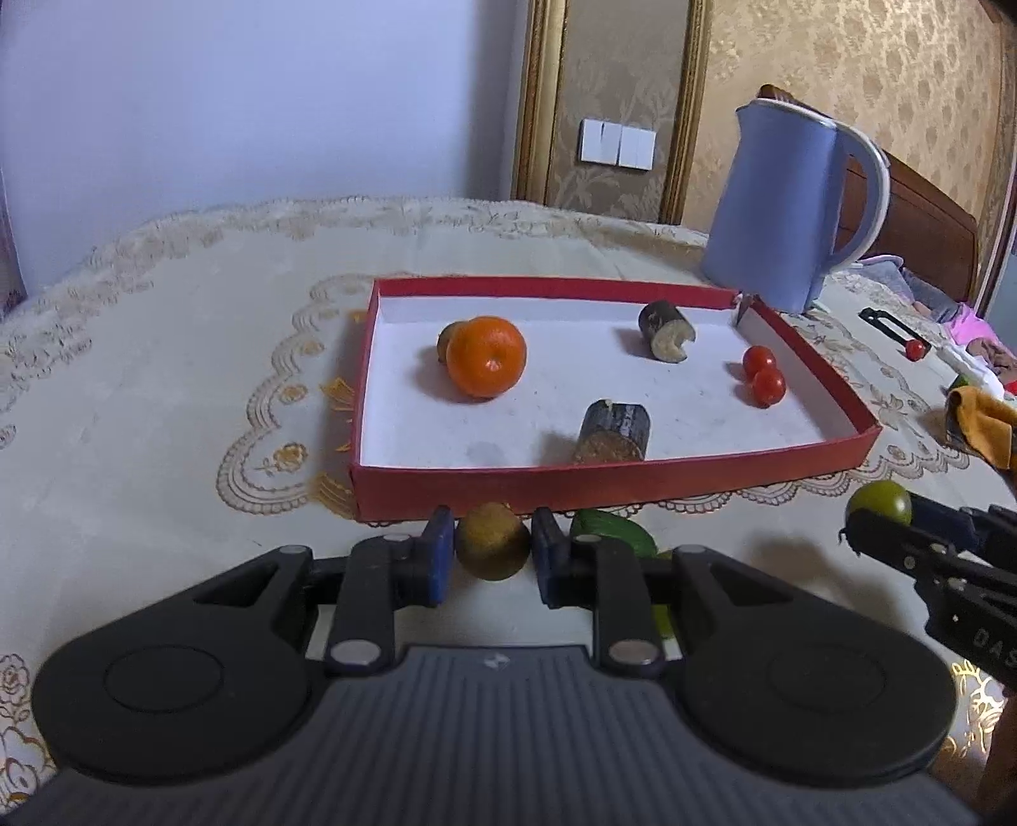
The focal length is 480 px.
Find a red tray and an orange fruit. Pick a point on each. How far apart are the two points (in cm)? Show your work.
Red tray: pixel (429, 445), depth ~ 24.4 cm
Orange fruit: pixel (485, 356), depth ~ 25.6 cm
Offset in the image plane ~ 5.5 cm
Depth offset = 25.6 - 24.4 = 1.2 cm
Total distance = sqrt(offset in the image plane**2 + depth offset**2) = sqrt(5.5**2 + 1.2**2) = 5.6 cm
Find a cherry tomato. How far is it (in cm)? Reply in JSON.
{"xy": [768, 385], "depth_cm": 29.3}
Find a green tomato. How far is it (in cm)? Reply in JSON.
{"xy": [884, 497], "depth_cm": 15.3}
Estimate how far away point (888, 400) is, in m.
0.34
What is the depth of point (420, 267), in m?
0.44
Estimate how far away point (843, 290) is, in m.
0.60
